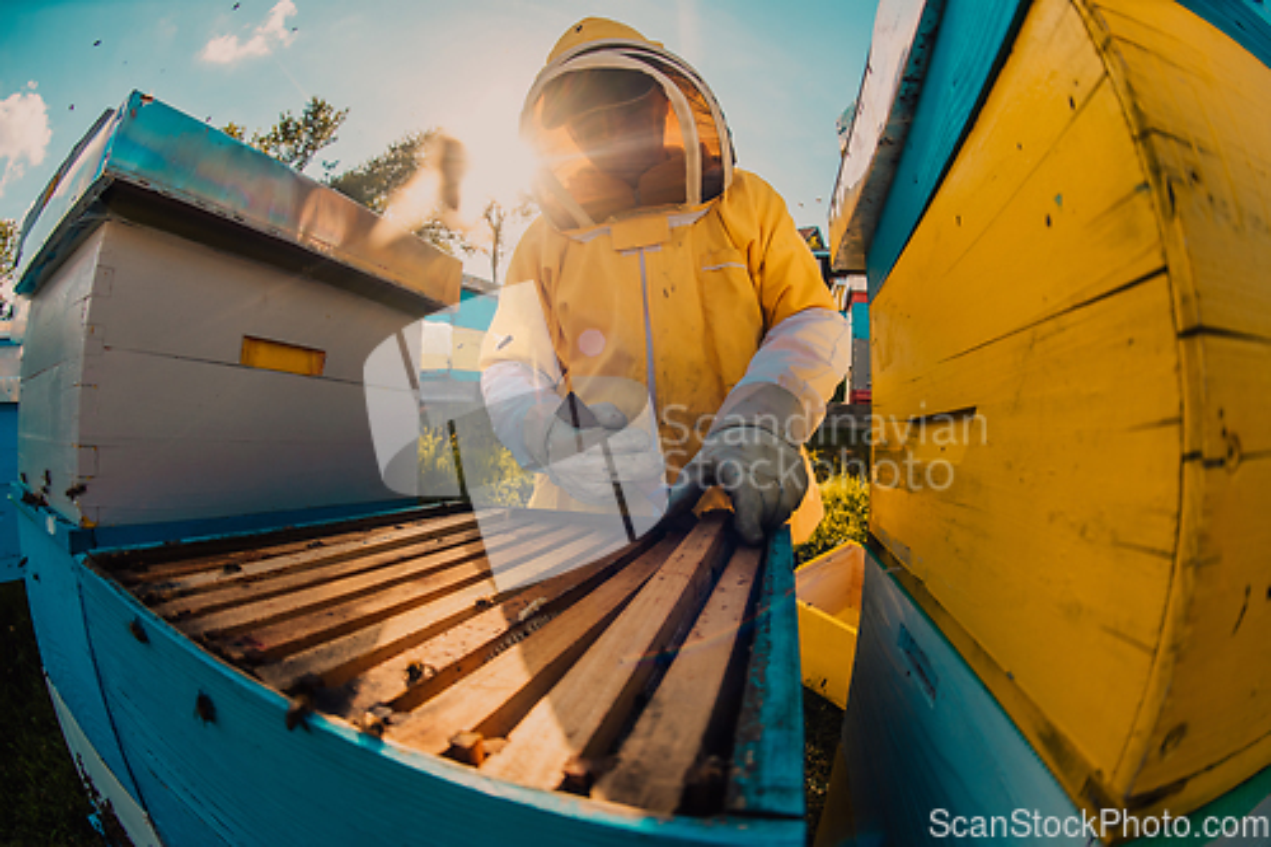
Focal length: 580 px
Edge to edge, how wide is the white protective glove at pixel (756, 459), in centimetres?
Around 13.8 centimetres.

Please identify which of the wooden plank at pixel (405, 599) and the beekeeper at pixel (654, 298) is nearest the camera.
The wooden plank.

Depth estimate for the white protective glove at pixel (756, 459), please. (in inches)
Around 27.7 inches.

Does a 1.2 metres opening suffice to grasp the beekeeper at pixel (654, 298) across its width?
Yes.

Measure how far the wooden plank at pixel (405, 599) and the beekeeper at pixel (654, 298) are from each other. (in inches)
Around 21.8 inches.

